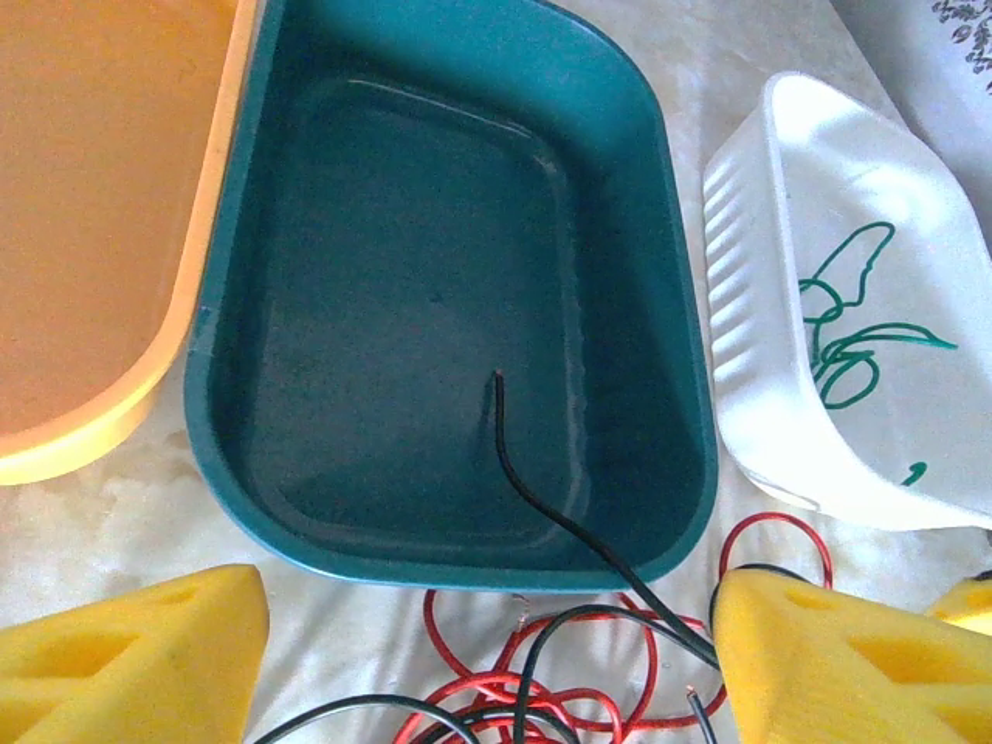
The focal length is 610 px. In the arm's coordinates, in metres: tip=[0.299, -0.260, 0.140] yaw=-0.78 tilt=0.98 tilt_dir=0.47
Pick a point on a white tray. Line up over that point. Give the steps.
White tray: at (814, 166)
Going straight down, the gripper lands at: (324, 637)
Gap right in the picture ≈ 0.272 m
Gap up in the picture ≈ 0.286 m
Picture right, in the arm's axes = (cos(yaw), sin(yaw)) = (cos(-0.78), sin(-0.78)) = (0.711, -0.703)
Picture up, in the arm's axes = (-sin(yaw), cos(yaw)) = (0.703, 0.711)
Move = gap right × picture right + gap up × picture up = 0.272 × (0.711, -0.703) + 0.286 × (0.703, 0.711) = (0.394, 0.012) m
Goal = tip + move = (0.299, -0.260) + (0.394, 0.012) = (0.693, -0.248) m
Distance to move = √(0.394² + 0.012²) = 0.394 m
Already lined up (within 0.02 m)? 0.394 ≥ 0.02, so no
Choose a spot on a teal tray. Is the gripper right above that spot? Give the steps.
Teal tray: at (450, 202)
Going straight down, the gripper lands at: (324, 637)
Gap right in the picture ≈ 0.033 m
Gap up in the picture ≈ 0.186 m
Picture right, in the arm's axes = (cos(yaw), sin(yaw)) = (cos(-0.78), sin(-0.78)) = (0.711, -0.703)
Picture up, in the arm's axes = (-sin(yaw), cos(yaw)) = (0.703, 0.711)
Move = gap right × picture right + gap up × picture up = 0.033 × (0.711, -0.703) + 0.186 × (0.703, 0.711) = (0.154, 0.109) m
Goal = tip + move = (0.299, -0.260) + (0.154, 0.109) = (0.453, -0.151) m
Distance to move = √(0.154² + 0.109²) = 0.189 m
Lined up (within 0.02 m)? 0.189 ≥ 0.02, so no
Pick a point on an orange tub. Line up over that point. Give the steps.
Orange tub: at (118, 89)
Going straight down, the gripper lands at: (324, 637)
Gap right in the picture ≈ -0.105 m
Gap up in the picture ≈ 0.193 m
Picture right, in the arm's axes = (cos(yaw), sin(yaw)) = (cos(-0.78), sin(-0.78)) = (0.711, -0.703)
Picture up, in the arm's axes = (-sin(yaw), cos(yaw)) = (0.703, 0.711)
Move = gap right × picture right + gap up × picture up = -0.105 × (0.711, -0.703) + 0.193 × (0.703, 0.711) = (0.061, 0.211) m
Goal = tip + move = (0.299, -0.260) + (0.061, 0.211) = (0.360, -0.049) m
Distance to move = √(0.061² + 0.211²) = 0.220 m
Already lined up (within 0.02 m)? 0.220 ≥ 0.02, so no
